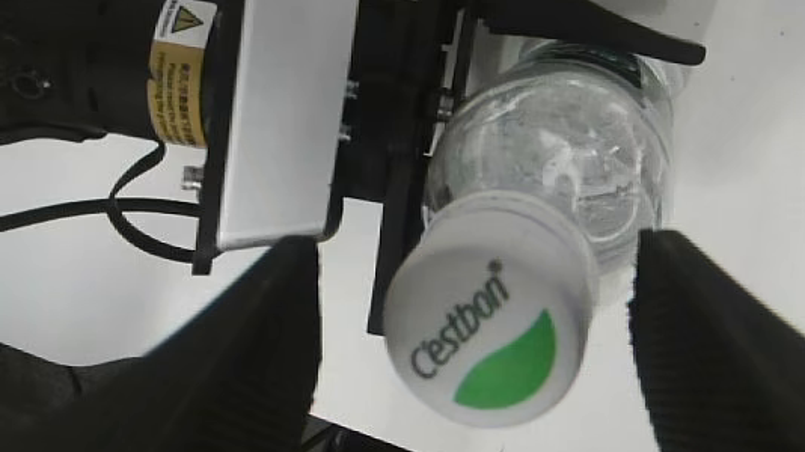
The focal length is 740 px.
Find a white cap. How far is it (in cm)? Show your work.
Pixel: (490, 302)
Endpoints: (430, 406), (561, 216)
Size in pixels = sqrt((561 - 430)**2 + (406 - 216)**2) = 231 px
Physical size ~ 3.5 cm
Distance from the camera = focal length * physical size / size in pixels = 740 * 3.5 / 231 = 11.2 cm
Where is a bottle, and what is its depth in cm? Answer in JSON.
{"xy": [550, 166], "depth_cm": 14.9}
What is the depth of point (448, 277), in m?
0.11
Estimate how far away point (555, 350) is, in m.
0.10
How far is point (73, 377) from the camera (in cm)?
38.8
